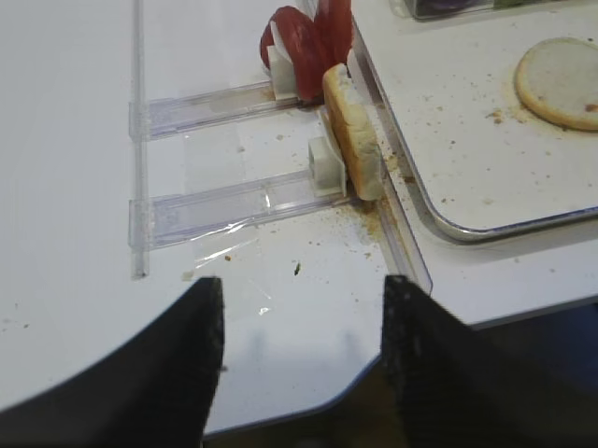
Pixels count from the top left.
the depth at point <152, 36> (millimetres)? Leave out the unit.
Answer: 444
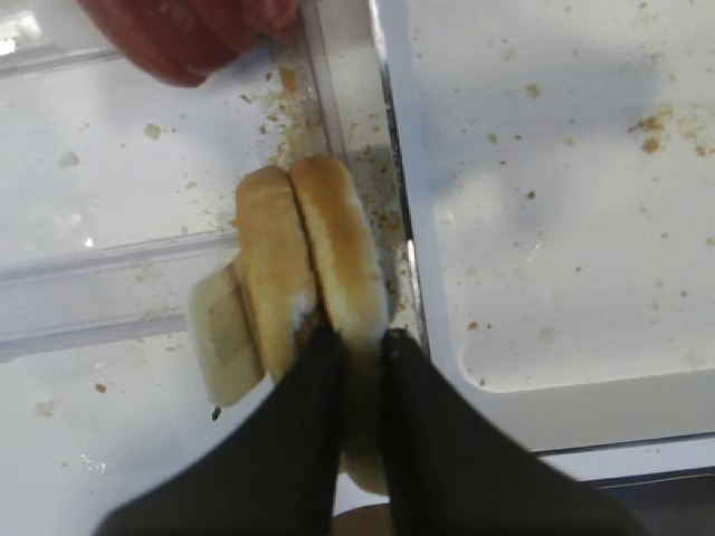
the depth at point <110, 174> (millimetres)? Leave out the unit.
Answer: 196
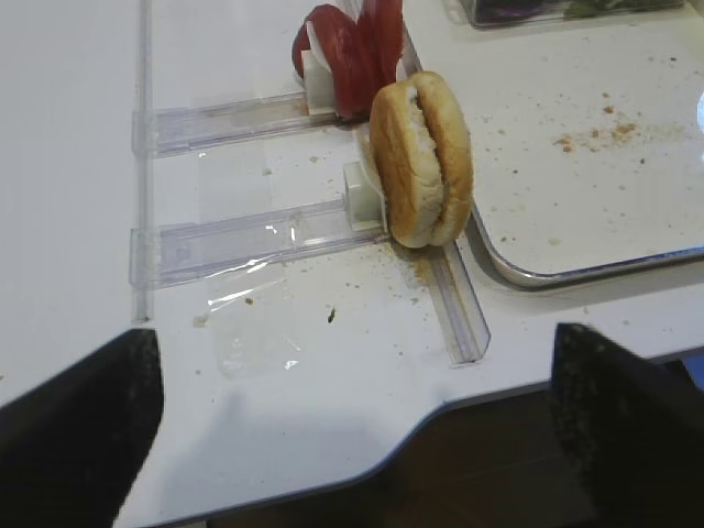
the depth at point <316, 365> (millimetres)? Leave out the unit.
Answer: 284
